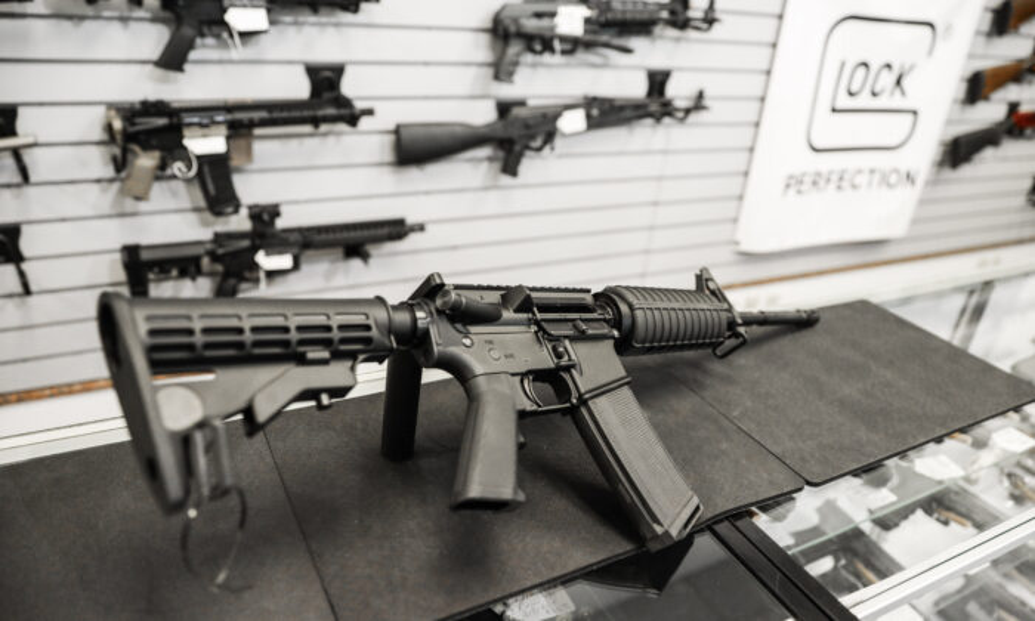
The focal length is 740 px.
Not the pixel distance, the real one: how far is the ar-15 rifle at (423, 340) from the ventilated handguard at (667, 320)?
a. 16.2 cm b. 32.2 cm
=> b
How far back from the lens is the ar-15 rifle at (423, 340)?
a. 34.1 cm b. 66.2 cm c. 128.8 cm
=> b
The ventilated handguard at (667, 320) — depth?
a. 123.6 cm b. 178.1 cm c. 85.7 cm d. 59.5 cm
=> c
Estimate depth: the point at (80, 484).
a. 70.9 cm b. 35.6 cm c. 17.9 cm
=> a
